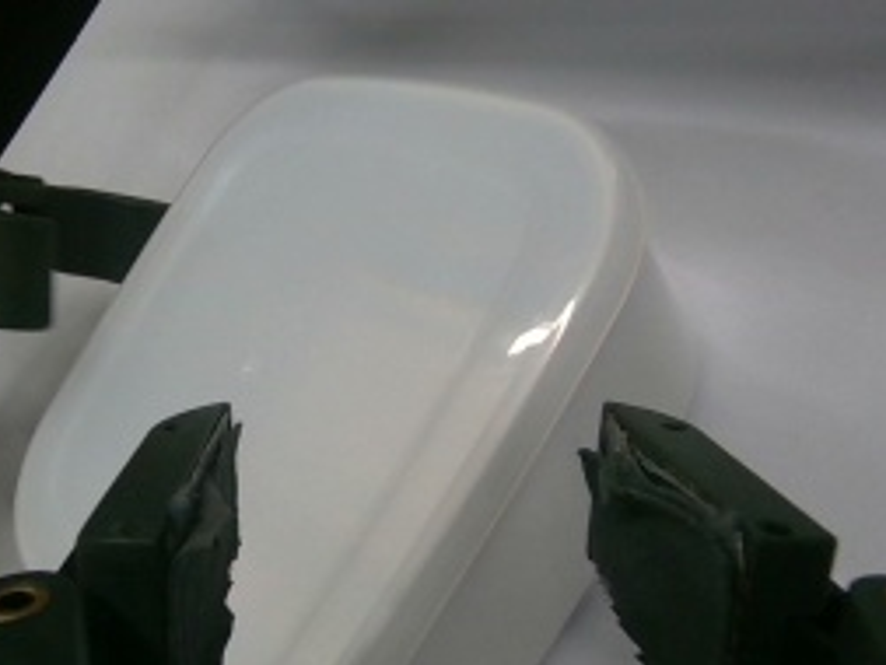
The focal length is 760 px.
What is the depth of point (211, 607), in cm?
8.6
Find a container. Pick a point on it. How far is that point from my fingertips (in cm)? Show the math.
Where the fingertips would meet: at (412, 463), depth ≈ 11.2 cm
Container: at (348, 421), depth ≈ 12.3 cm
Forward = object depth - fingertip depth = 12.3 - 11.2 = 1.1 cm
Right of the fingertips ≈ -0.9 cm
Down from the fingertips ≈ -0.6 cm
Total distance = √(forward² + right² + down²) = √(1.1² + (-0.9)² + (-0.6)²) = 1.5 cm
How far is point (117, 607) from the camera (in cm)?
7.3
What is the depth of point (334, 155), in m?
0.149
